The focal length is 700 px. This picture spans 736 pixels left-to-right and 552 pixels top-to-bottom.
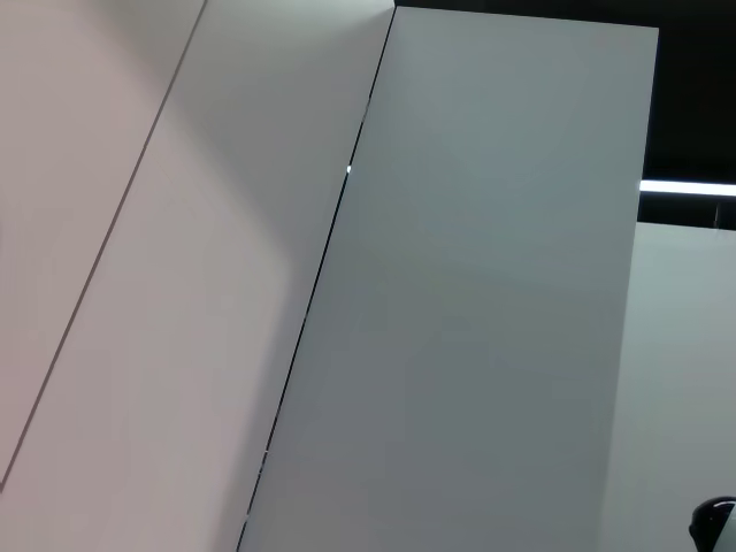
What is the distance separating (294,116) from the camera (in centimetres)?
83.4

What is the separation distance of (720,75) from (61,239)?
2977 mm

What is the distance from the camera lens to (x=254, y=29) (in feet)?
2.38

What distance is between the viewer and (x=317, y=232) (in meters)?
0.94

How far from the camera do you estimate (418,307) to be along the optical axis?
909 millimetres

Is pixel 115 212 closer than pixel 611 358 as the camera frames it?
Yes

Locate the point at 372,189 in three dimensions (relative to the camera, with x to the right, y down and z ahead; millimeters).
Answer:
(17, -128, 999)

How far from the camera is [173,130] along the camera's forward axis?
614 millimetres

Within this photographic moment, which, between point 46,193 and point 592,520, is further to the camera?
point 592,520

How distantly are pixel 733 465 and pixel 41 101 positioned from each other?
226.9 cm

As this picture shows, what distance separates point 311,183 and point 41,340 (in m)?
0.46

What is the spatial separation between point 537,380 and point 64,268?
1.807 ft

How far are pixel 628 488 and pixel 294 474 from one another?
1.64m

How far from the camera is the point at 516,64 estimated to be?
103.6cm

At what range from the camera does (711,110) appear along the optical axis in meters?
3.04

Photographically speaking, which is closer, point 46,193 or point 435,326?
point 46,193

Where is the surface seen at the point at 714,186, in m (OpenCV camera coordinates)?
(1.666, -0.433, 3.326)

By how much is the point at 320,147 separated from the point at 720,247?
2.02 m

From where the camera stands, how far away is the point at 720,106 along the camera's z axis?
3.00 metres

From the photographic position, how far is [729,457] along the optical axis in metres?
2.17

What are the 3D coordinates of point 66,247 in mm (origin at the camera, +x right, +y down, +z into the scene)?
(-213, -22, 511)

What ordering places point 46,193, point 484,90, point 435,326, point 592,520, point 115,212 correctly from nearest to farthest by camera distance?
point 46,193, point 115,212, point 592,520, point 435,326, point 484,90

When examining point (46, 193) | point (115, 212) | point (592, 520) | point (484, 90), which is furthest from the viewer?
point (484, 90)
